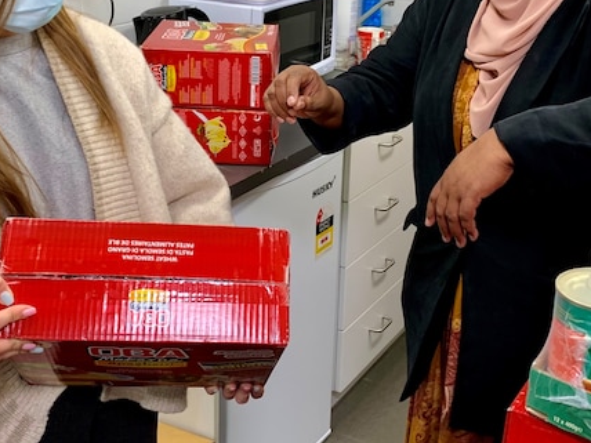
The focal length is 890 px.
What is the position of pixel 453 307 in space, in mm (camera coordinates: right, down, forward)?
(255, 137, 1428)

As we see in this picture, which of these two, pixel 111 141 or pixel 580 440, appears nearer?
pixel 580 440

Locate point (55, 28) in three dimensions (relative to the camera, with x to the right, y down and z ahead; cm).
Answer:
(-33, -27, 123)

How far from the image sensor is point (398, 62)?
155 cm

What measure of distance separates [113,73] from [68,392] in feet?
1.48

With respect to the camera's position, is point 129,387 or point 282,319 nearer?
point 282,319

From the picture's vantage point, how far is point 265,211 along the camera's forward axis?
202 cm

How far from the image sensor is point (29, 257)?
1036mm

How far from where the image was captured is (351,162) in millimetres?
2433

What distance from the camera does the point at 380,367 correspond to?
118 inches

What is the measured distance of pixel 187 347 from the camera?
3.27ft

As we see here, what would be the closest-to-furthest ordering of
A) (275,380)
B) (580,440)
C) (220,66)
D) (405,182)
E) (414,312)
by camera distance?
(580,440)
(414,312)
(220,66)
(275,380)
(405,182)

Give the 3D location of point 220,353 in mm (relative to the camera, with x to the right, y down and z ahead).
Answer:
(-85, 150, 1019)

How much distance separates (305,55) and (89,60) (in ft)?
4.67

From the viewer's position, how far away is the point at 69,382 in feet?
3.90

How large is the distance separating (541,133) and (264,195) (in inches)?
38.1

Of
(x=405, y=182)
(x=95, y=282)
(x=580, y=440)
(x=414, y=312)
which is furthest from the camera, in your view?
(x=405, y=182)

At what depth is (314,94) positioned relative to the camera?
58.3 inches

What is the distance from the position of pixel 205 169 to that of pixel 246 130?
1.87ft

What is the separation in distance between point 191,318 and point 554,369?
1.33ft

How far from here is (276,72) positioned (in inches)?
82.0

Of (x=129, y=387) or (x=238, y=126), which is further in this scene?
(x=238, y=126)

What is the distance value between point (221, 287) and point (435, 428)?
2.17 feet
